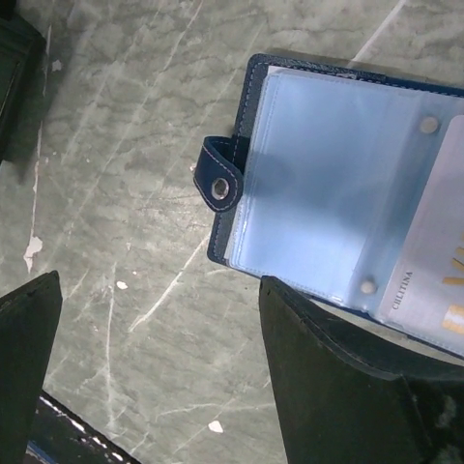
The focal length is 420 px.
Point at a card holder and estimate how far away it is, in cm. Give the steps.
Position in the image: (312, 181)
Opposite edges: (352, 310), (400, 79)
Apparent size = √((400 - 352)² + (310 - 79)²) = 236 px
Actual size ≈ 9.9 cm
Distance = focal length × actual size / apparent size = 420 × 9.9 / 236 = 17.6 cm
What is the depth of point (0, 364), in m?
0.098
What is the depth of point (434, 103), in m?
0.154
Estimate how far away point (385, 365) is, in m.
0.070
